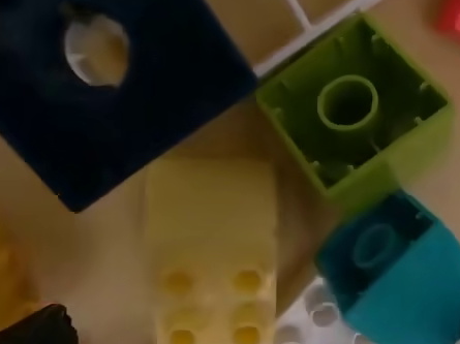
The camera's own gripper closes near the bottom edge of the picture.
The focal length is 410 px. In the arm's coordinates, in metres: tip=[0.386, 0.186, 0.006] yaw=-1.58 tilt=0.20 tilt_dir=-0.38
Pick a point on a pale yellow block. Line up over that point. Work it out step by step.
Pale yellow block: at (212, 252)
Spot straight below the gripper: (264, 310)
Error right in the image ≈ -0.013 m
Error up in the image ≈ 0.016 m
Image right, in the arm's axes = (cos(yaw), sin(yaw)) = (cos(-1.58), sin(-1.58)) = (-0.009, -1.000)
Image up, in the arm's axes = (-sin(yaw), cos(yaw)) = (1.000, -0.009)
Move = error right · image right + error up · image up = -0.013 · (-0.009, -1.000) + 0.016 · (1.000, -0.009) = (0.016, 0.013) m
New position = tip + move = (0.386, 0.186) + (0.016, 0.013) = (0.402, 0.199) m
Length of the move = √(0.016² + 0.013²) = 0.021 m
Lined up before the move (within 0.02 m)? 0.021 ≥ 0.02, so no
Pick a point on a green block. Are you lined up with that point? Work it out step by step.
Green block: at (355, 106)
Spot straight below the gripper: (264, 310)
Error right in the image ≈ 0.022 m
Error up in the image ≈ 0.050 m
Image right, in the arm's axes = (cos(yaw), sin(yaw)) = (cos(-1.58), sin(-1.58)) = (-0.009, -1.000)
Image up, in the arm's axes = (-sin(yaw), cos(yaw)) = (1.000, -0.009)
Move = error right · image right + error up · image up = 0.022 · (-0.009, -1.000) + 0.050 · (1.000, -0.009) = (0.050, -0.022) m
New position = tip + move = (0.386, 0.186) + (0.050, -0.022) = (0.436, 0.164) m
Length of the move = √(0.050² + (-0.022)²) = 0.055 m
Lined up (within 0.02 m)? 0.055 ≥ 0.02, so no
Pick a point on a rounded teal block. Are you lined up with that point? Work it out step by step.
Rounded teal block: at (406, 287)
Spot straight below the gripper: (264, 310)
Error right in the image ≈ 0.033 m
Error up in the image ≈ 0.009 m
Image right, in the arm's axes = (cos(yaw), sin(yaw)) = (cos(-1.58), sin(-1.58)) = (-0.009, -1.000)
Image up, in the arm's axes = (-sin(yaw), cos(yaw)) = (1.000, -0.009)
Move = error right · image right + error up · image up = 0.033 · (-0.009, -1.000) + 0.009 · (1.000, -0.009) = (0.009, -0.033) m
New position = tip + move = (0.386, 0.186) + (0.009, -0.033) = (0.395, 0.153) m
Length of the move = √(0.009² + (-0.033)²) = 0.034 m
Lined up (within 0.02 m)? 0.034 ≥ 0.02, so no
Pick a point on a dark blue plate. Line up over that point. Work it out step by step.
Dark blue plate: at (133, 148)
Spot straight below the gripper: (264, 310)
Error right in the image ≈ -0.020 m
Error up in the image ≈ 0.048 m
Image right, in the arm's axes = (cos(yaw), sin(yaw)) = (cos(-1.58), sin(-1.58)) = (-0.009, -1.000)
Image up, in the arm's axes = (-sin(yaw), cos(yaw)) = (1.000, -0.009)
Move = error right · image right + error up · image up = -0.020 · (-0.009, -1.000) + 0.048 · (1.000, -0.009) = (0.048, 0.020) m
New position = tip + move = (0.386, 0.186) + (0.048, 0.020) = (0.434, 0.206) m
Length of the move = √(0.048² + 0.020²) = 0.052 m
Lined up before the move (within 0.02 m)? 0.052 ≥ 0.02, so no
